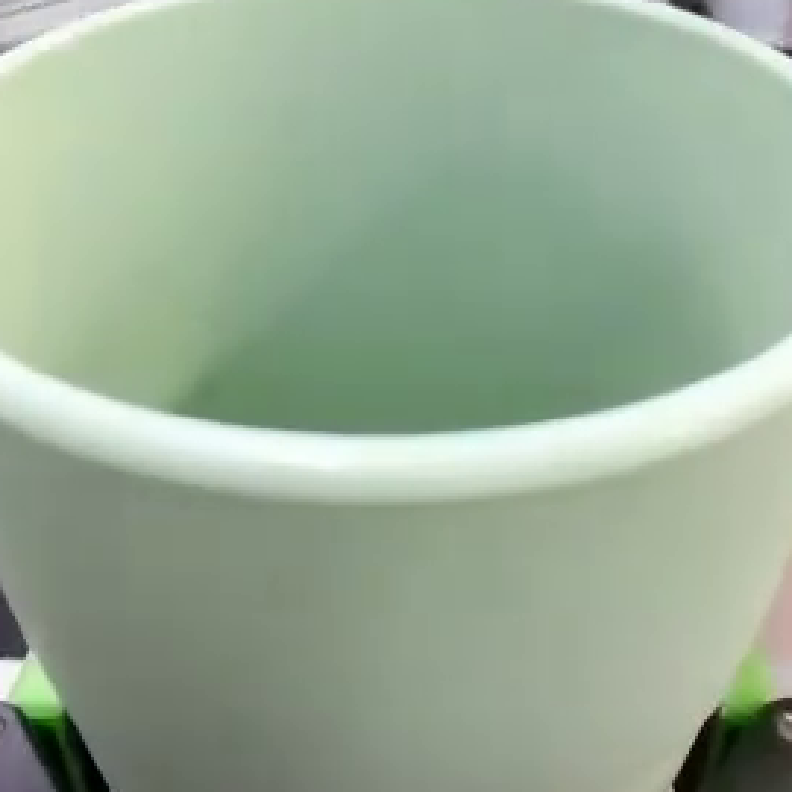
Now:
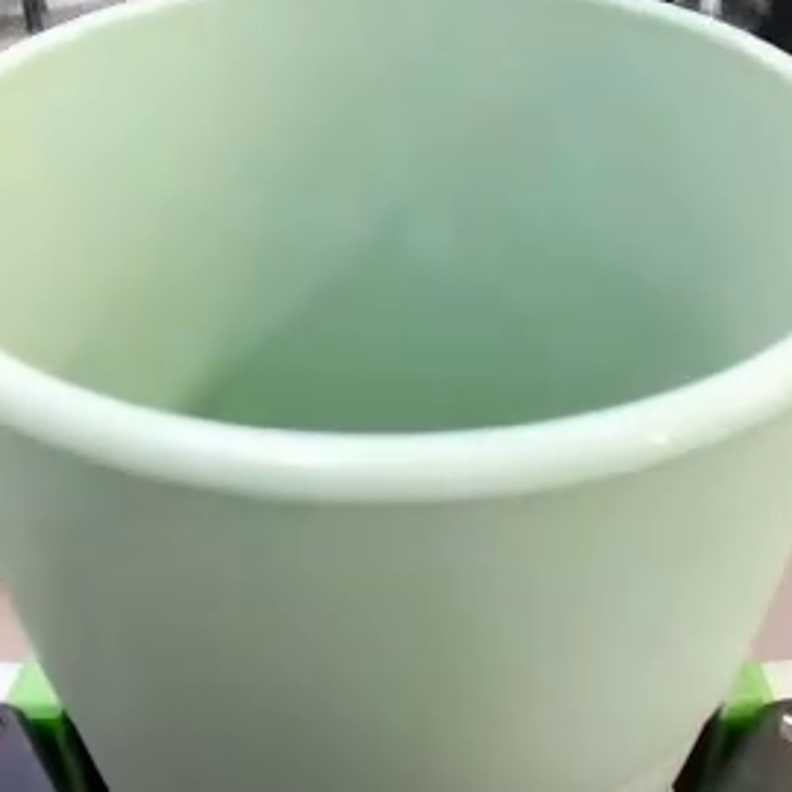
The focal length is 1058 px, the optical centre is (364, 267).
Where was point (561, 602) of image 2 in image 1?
on the gripper
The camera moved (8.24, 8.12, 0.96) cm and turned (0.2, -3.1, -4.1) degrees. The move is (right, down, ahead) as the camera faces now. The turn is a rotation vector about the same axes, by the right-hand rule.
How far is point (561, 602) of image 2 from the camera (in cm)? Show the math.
In image 1: it moves with the camera, so can't triangulate
Depth by eye ≈ 6.1 cm
